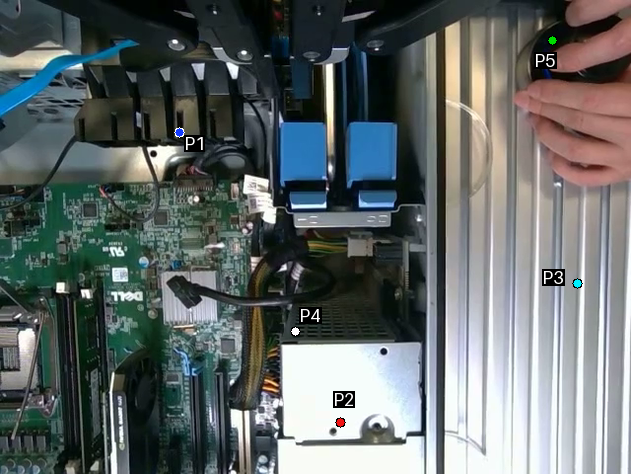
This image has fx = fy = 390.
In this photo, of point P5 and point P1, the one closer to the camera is point P1.
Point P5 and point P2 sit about 0.315 m from each other.
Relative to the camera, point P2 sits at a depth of 0.173 m.
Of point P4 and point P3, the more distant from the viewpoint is point P3.
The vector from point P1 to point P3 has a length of 0.349 m.
